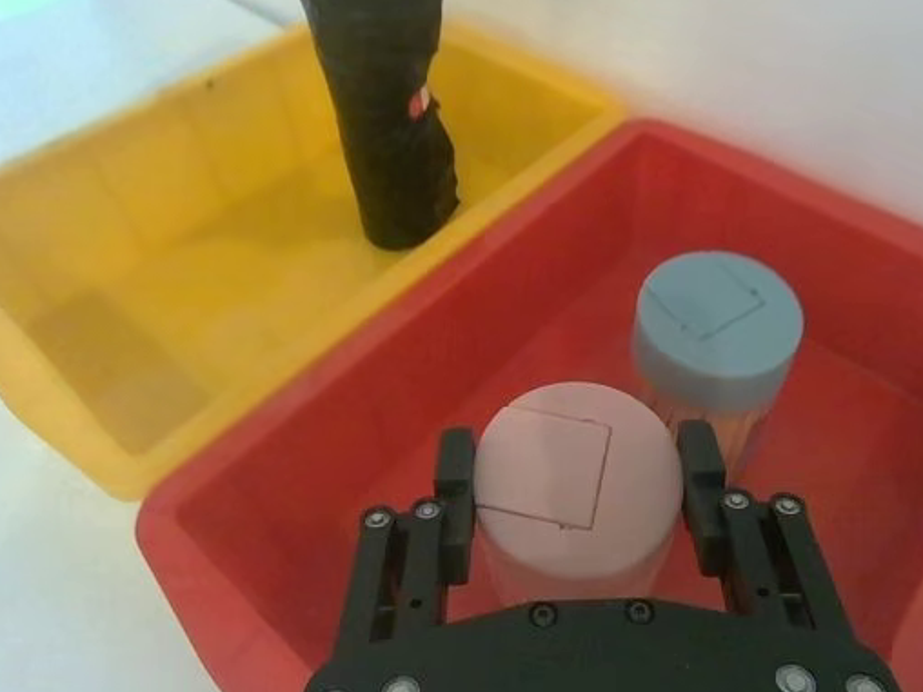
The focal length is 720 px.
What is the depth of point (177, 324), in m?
0.315
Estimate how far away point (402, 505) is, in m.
0.257
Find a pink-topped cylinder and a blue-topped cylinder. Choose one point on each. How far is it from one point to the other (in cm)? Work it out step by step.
Pink-topped cylinder: at (571, 484), depth: about 16.5 cm
Blue-topped cylinder: at (714, 335), depth: about 20.7 cm
Gap across the image: about 5.3 cm
Depth gap = 20.7 - 16.5 = 4.2 cm
Total distance = sqrt(gap across the image^2 + depth gap^2) = sqrt(5.3^2 + 4.2^2) = 6.8 cm
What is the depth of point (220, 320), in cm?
31.7
